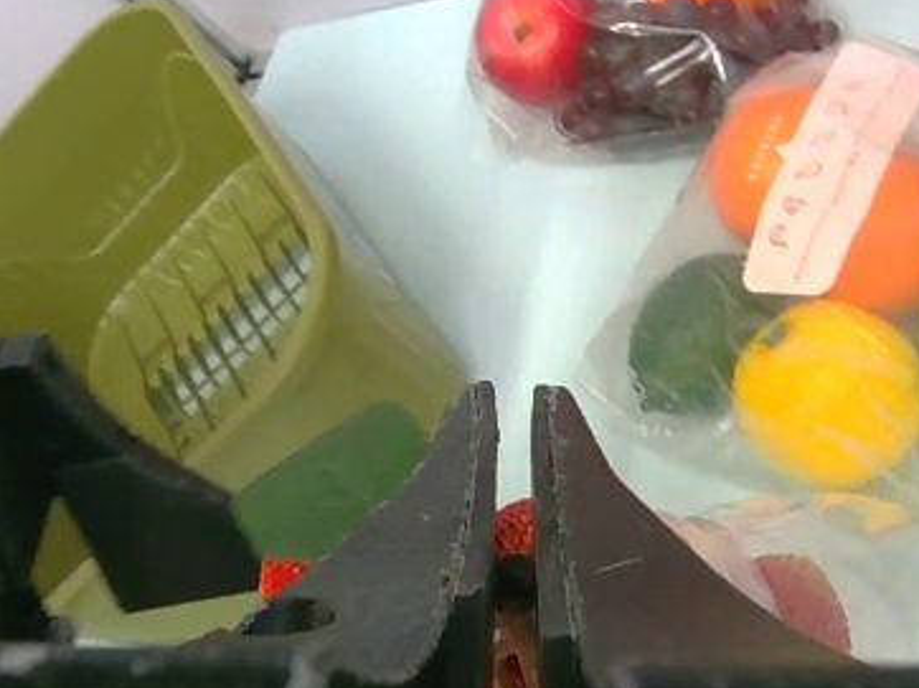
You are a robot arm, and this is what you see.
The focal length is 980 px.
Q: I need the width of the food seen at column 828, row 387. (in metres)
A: 0.074
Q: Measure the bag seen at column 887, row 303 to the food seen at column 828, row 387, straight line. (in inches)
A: 1.6
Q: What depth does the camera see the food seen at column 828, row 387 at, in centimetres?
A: 37.9
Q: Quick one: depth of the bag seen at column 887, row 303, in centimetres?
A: 38.4
